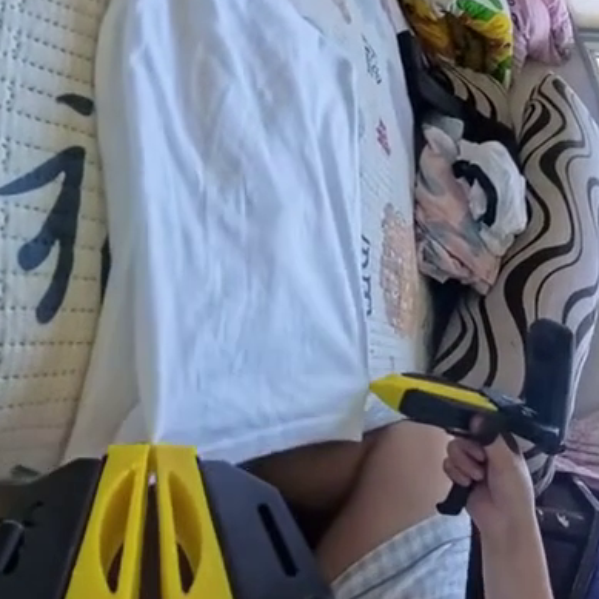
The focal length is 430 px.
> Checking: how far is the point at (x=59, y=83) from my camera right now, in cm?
Roughly 17.1 centimetres.
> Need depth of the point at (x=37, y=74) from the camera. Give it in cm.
Roughly 16.1 centimetres.
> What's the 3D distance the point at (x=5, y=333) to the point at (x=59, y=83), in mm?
Roughly 119 millimetres.
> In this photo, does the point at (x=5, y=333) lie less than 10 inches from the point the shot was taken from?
Yes.
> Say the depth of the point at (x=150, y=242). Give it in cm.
Roughly 18.8 centimetres.
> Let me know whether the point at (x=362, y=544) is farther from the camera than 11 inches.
Yes.
